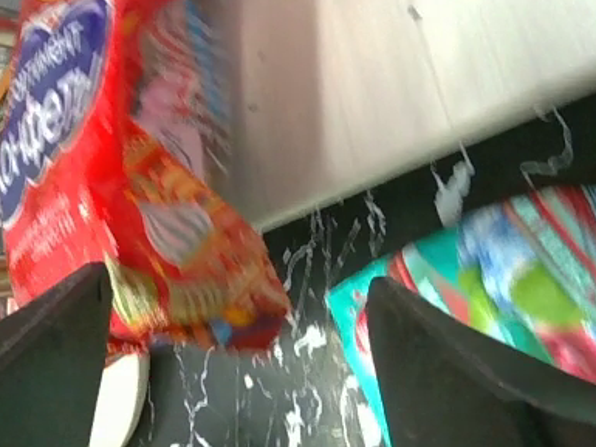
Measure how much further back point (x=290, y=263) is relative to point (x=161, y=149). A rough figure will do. 153 millimeters
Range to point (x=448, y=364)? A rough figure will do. 92 millimeters
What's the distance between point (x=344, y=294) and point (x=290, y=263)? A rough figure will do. 41 millimeters
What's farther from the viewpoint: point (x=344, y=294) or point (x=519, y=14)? point (x=344, y=294)
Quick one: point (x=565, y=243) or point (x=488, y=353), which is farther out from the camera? point (x=565, y=243)
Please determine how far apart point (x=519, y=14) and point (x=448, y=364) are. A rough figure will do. 116 millimeters
